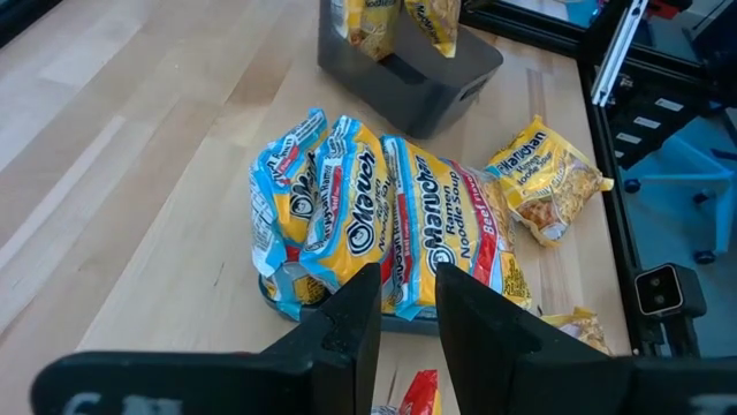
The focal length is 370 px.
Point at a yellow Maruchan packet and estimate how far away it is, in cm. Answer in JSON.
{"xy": [551, 178], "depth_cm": 41.1}
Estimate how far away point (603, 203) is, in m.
0.470
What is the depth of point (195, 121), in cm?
40.2
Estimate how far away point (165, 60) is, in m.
0.440
